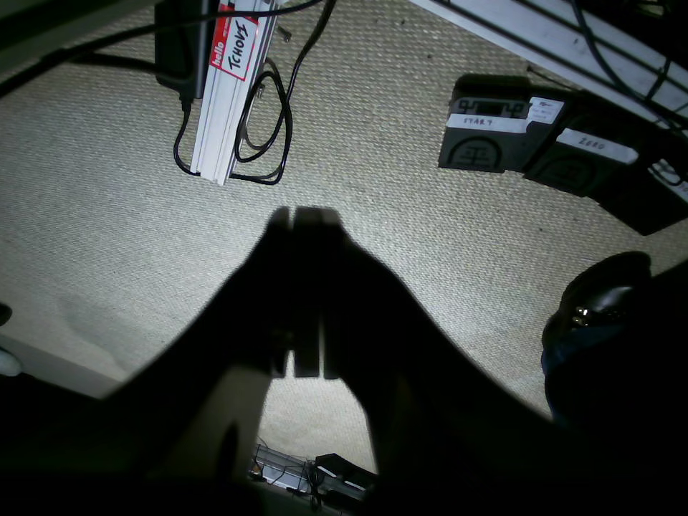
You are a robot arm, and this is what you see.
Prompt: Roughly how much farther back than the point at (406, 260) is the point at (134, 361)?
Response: 521 millimetres behind.

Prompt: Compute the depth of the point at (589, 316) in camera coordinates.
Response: About 697 millimetres.

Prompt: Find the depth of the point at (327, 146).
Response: The depth is 620 millimetres.

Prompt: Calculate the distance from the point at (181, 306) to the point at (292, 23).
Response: They're about 746 millimetres apart.

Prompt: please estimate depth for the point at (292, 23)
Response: It's 505 millimetres away.

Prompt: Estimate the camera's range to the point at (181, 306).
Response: Roughly 998 millimetres.

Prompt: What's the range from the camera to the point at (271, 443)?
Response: 1561 millimetres.

